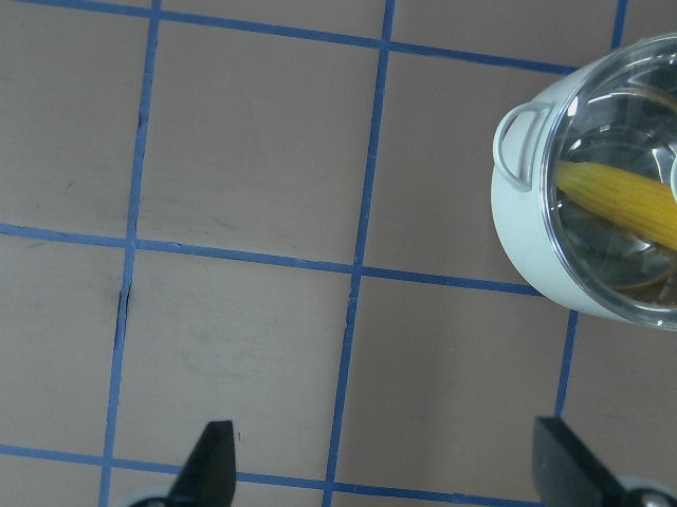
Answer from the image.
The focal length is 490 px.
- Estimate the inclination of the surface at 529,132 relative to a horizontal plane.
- 68 deg.
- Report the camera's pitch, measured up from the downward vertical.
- 3 deg.
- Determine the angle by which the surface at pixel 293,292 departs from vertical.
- 90 deg.
